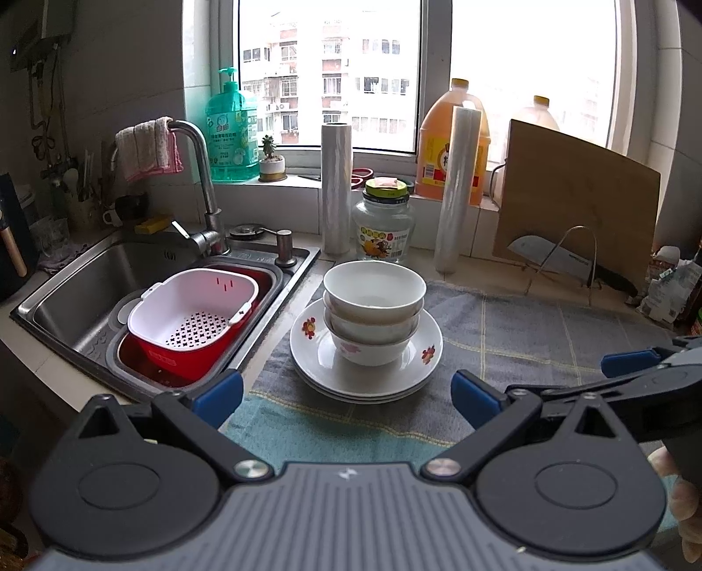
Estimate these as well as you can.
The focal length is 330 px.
Input: From the camera, how far is the red basin at column 175, row 359?
Output: 413 mm from the camera.
Input: closer to camera: the green soap bottle at column 232, row 128 or the tap at column 202, row 175?
Output: The tap is closer to the camera.
Input: What's the depth of the pink towel at column 146, row 146 in this frame?
Output: Approximately 460 mm.
Input: I want to know how far the surface at column 467, row 326 is from the steel sink at column 83, row 281.
Output: ~886 mm
